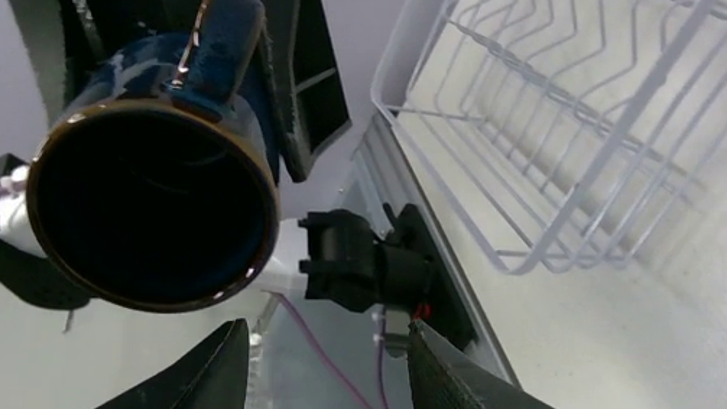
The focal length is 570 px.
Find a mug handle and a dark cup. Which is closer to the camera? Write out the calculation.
Mug handle: at (211, 68), depth ≈ 13.4 cm
Dark cup: at (153, 177), depth ≈ 17.2 cm
Depths: 13.4 < 17.2
Closer to the camera: mug handle
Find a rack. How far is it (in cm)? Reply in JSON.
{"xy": [600, 49], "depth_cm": 44.8}
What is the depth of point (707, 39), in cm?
36.9
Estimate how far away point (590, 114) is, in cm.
45.0
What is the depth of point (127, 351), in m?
2.651
